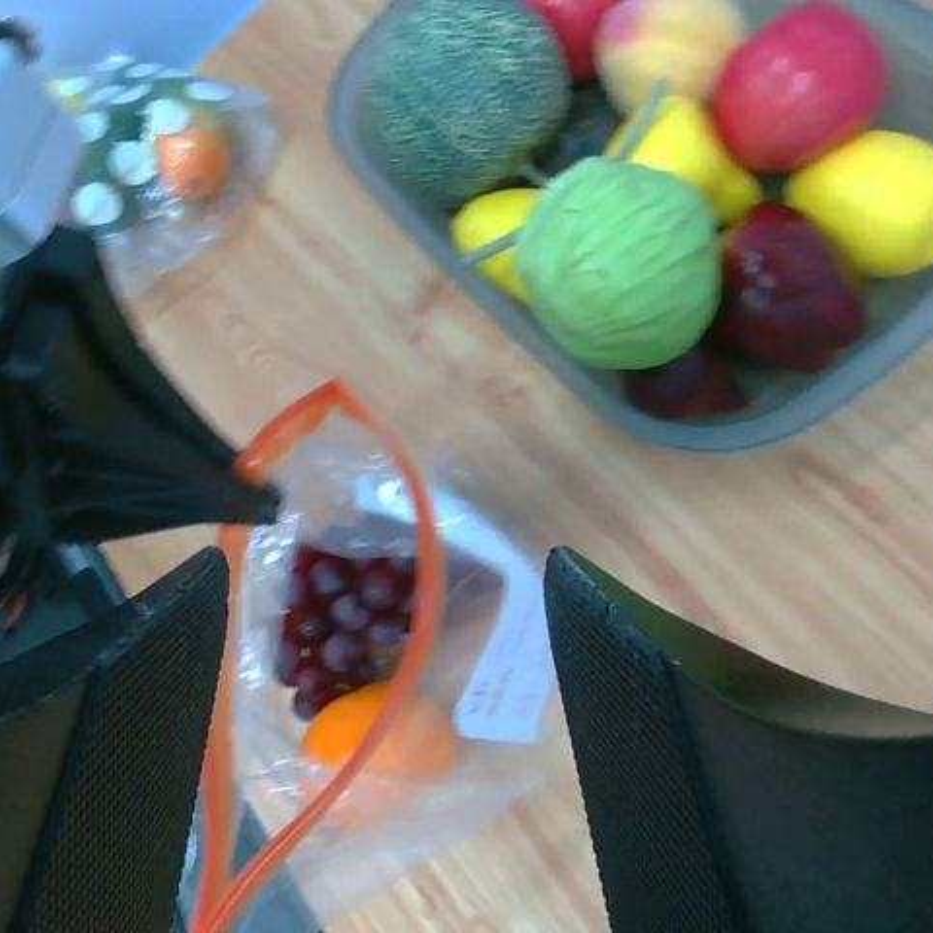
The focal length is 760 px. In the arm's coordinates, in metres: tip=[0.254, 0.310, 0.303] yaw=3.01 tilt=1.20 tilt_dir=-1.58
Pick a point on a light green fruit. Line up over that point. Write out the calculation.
Light green fruit: pixel (617, 253)
Going straight down, the gripper lands at: (547, 659)
Offset right in the picture ≈ 0.054 m
Offset up in the picture ≈ 0.154 m
Picture right, in the arm's axes = (cos(yaw), sin(yaw)) = (cos(3.01), sin(3.01)) = (-0.991, 0.131)
Picture up, in the arm's axes = (-sin(yaw), cos(yaw)) = (-0.131, -0.991)
Move = offset right · picture right + offset up · picture up = 0.054 · (-0.991, 0.131) + 0.154 · (-0.131, -0.991) = (-0.074, -0.146) m
Goal = tip + move = (0.254, 0.310) + (-0.074, -0.146) = (0.180, 0.164) m
Length of the move = √((-0.074)² + (-0.146)²) = 0.164 m
Already lined up (within 0.02 m)? 0.164 ≥ 0.02, so no
